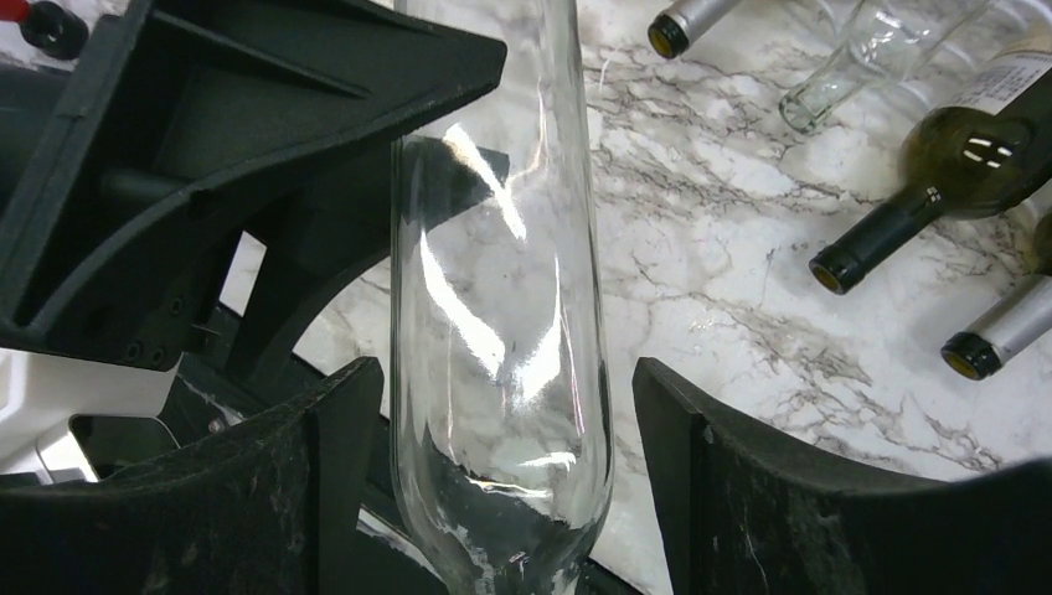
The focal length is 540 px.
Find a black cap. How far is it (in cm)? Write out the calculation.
Position in the image: (969, 353)
Opposite edges: (957, 371), (986, 342)
Span in the image = sqrt((986 - 957)^2 + (371 - 342)^2) = 41 px
True span: about 2.3 cm
Depth = focal length * true span / span in the image = 540 * 2.3 / 41 = 30.3 cm
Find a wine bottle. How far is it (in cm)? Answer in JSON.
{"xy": [1014, 322], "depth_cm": 31.0}
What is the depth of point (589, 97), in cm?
39.6
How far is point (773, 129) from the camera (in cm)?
38.2
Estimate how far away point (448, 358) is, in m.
0.123
